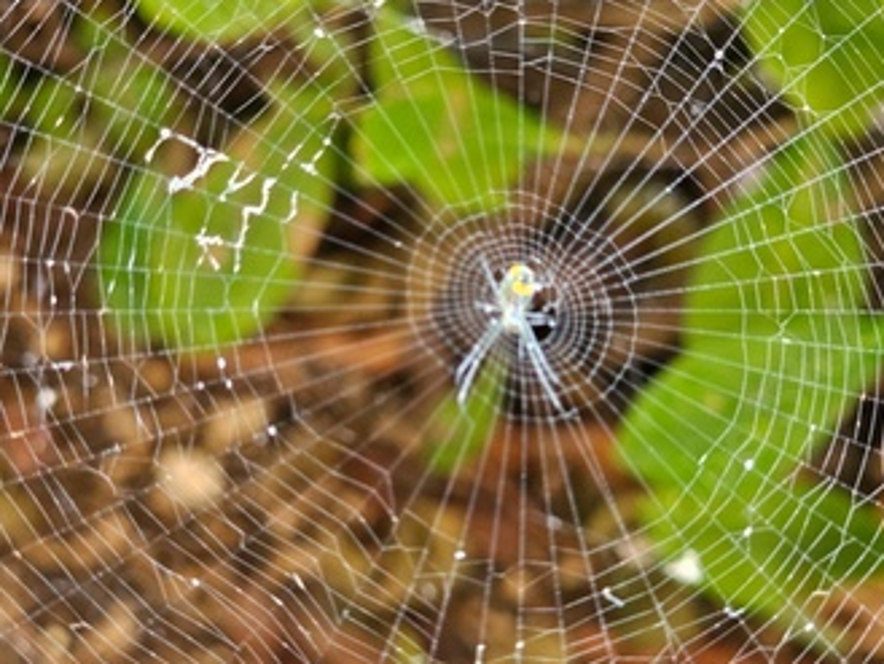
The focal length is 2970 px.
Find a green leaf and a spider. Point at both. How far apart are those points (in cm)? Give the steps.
Green leaf: pixel (764, 399), depth ~ 46.2 cm
Spider: pixel (511, 323), depth ~ 48.0 cm
Gap across the image ~ 4.1 cm
Depth gap = 48.0 - 46.2 = 1.8 cm
Distance = sqrt(gap across the image**2 + depth gap**2) = sqrt(4.1**2 + 1.8**2) = 4.5 cm
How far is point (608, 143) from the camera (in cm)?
46.3
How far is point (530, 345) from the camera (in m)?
0.48
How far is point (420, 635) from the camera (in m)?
0.47
